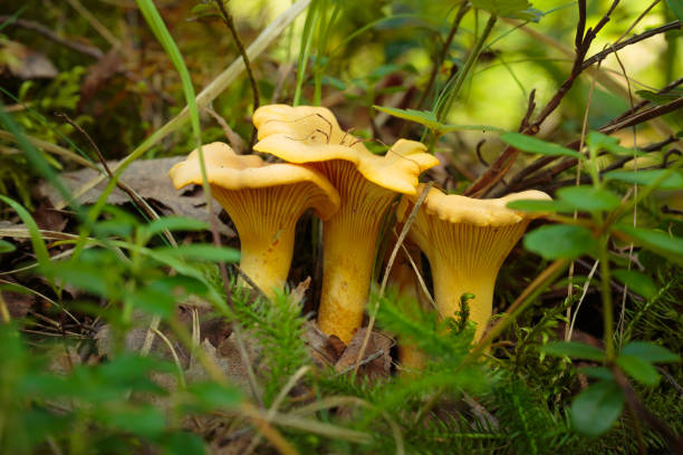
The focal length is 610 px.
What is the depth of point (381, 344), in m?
0.181
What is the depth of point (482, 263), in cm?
18.7
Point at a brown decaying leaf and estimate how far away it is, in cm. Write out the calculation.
Position in the image: (146, 187)
Endpoints: (44, 183), (220, 207)
Apparent size = √((220 - 44)² + (207 - 183)²) = 178 px
Actual size ≈ 6.7 cm
Depth = focal length × actual size / apparent size = 610 × 6.7 / 178 = 23.0 cm
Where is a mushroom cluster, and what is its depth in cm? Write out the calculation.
Position in the image: (350, 212)
Endpoints: (186, 158), (501, 262)
Apparent size = √((501 - 186)² + (262 - 158)²) = 332 px
Actual size ≈ 10.1 cm
Depth = focal length × actual size / apparent size = 610 × 10.1 / 332 = 18.6 cm
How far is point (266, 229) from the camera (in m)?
0.187
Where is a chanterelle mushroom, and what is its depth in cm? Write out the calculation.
Position in the image: (356, 196)
Endpoints: (325, 109), (358, 326)
Apparent size = √((358 - 325)² + (326 - 109)²) = 219 px
Actual size ≈ 6.8 cm
Depth = focal length × actual size / apparent size = 610 × 6.8 / 219 = 18.9 cm
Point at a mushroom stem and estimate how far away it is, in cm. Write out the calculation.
Position in the image: (349, 248)
Endpoints: (340, 339), (354, 165)
Apparent size = √((354 - 340)² + (339 - 165)²) = 175 px
Actual size ≈ 5.6 cm
Depth = focal length × actual size / apparent size = 610 × 5.6 / 175 = 19.5 cm
